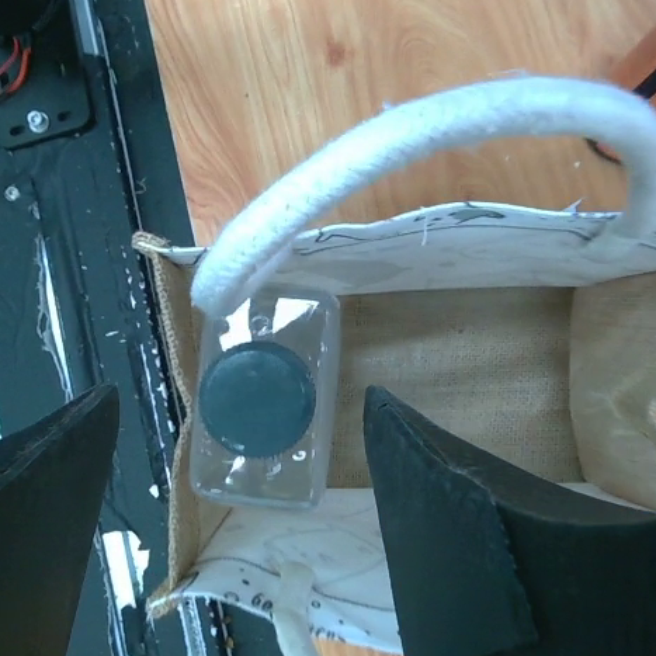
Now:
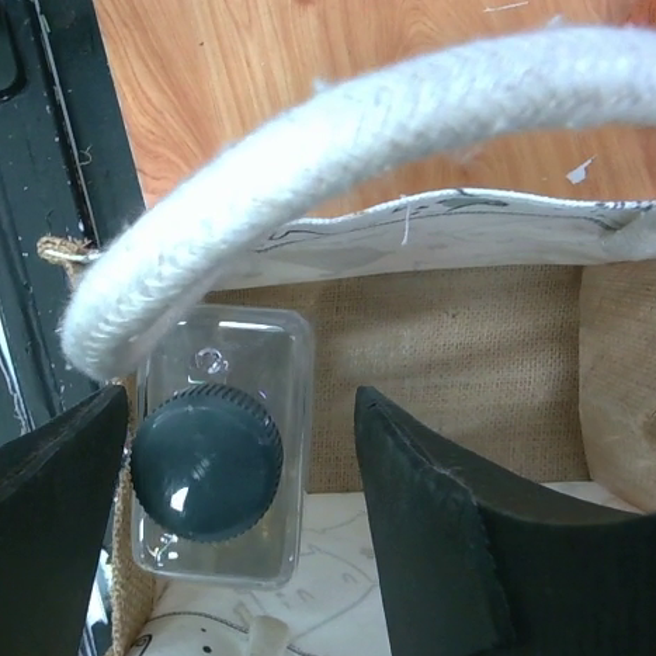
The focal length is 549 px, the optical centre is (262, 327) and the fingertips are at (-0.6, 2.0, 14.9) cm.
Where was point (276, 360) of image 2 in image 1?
[315, 326]
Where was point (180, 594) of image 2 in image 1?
[223, 541]
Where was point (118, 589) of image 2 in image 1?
[175, 521]
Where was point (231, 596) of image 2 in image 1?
[264, 549]
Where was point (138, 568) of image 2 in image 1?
[193, 495]
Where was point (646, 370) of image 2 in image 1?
[623, 362]
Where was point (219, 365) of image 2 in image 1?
[267, 329]
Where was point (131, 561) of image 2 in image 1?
[188, 490]
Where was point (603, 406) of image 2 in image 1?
[590, 403]
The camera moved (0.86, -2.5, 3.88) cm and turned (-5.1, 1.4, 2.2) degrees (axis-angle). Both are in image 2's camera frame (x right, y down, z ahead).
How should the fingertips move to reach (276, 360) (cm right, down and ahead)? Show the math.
Match in image 1: (315, 326)
Lens distortion: small
With the camera's turn undone = (315, 326) rotated by (5.1, -1.4, -2.2) degrees = (301, 275)
Parallax in y = 275 - 360 = -85 px
Pixels from centre = 275 - 327 = -52 px
Depth = (focal length * move down - pixels from centre * move ahead) / parallax = (549 * (-2.5) - (-52) * 3.88) / (-85) = (-1372.5 - (-201.76)) / (-85) = -1170.74 / (-85) = 13.8 cm
Right of the camera = (x - centre x) * depth / focal length = (276 - 262) * 13.8 / 549 = 0.4 cm
Down from the camera = (y - centre y) * depth / focal length = (360 - 327) * 13.8 / 549 = 0.8 cm
From the fingertips = (right, down, depth) - fingertips = (0.4, 0.8, 13.8) - (-0.6, 2.0, 14.9) = (1.0, -1.2, -1.1) cm
If I closed now, would that point be between the fingertips? maybe
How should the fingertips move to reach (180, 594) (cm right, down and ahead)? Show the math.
Match in image 1: (223, 541)
Lens distortion: small
With the camera's turn undone = (223, 541) rotated by (5.1, -1.4, -2.2) degrees = (218, 488)
Parallax in y = 488 - 594 = -106 px
Pixels from centre = 488 - 327 = 161 px
Depth = (focal length * move down - pixels from centre * move ahead) / parallax = (549 * (-2.5) - 161 * 3.88) / (-106) = (-1372.5 - 624.68) / (-106) = -1997.18 / (-106) = 18.8 cm
Right of the camera = (x - centre x) * depth / focal length = (180 - 262) * 18.8 / 549 = -2.8 cm
Down from the camera = (y - centre y) * depth / focal length = (594 - 327) * 18.8 / 549 = 9.1 cm
From the fingertips = (right, down, depth) - fingertips = (-2.8, 9.1, 18.8) - (-0.6, 2.0, 14.9) = (-2.2, 7.1, 3.9) cm
If I closed now, would that point be between the fingertips? no
